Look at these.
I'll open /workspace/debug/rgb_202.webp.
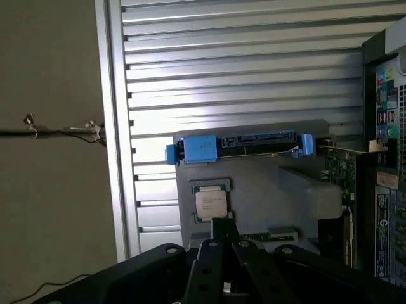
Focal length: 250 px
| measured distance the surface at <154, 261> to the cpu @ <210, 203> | 24.4 centimeters |
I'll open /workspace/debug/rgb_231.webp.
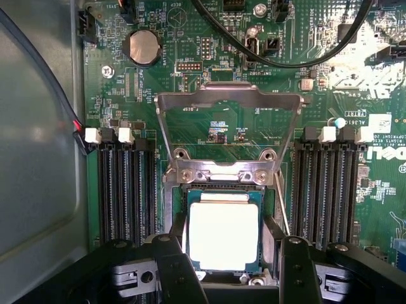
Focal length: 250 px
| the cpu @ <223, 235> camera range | 14.7 centimeters |
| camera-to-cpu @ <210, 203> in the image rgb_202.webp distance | 33.5 centimeters |
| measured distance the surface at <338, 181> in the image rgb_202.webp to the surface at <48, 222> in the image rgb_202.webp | 135.7 centimeters |
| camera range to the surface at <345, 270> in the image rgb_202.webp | 9.0 centimeters |
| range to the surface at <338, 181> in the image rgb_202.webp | 28.3 centimeters |
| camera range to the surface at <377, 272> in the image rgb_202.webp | 33.6 centimeters |
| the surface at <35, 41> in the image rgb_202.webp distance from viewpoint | 118.3 centimeters |
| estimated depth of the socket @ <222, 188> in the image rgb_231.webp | 15.7 centimeters |
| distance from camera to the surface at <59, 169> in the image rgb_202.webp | 120.5 centimeters |
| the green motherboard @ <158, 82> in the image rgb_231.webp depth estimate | 15.9 centimeters |
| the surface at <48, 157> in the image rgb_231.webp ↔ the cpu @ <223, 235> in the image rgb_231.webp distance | 10.7 centimeters |
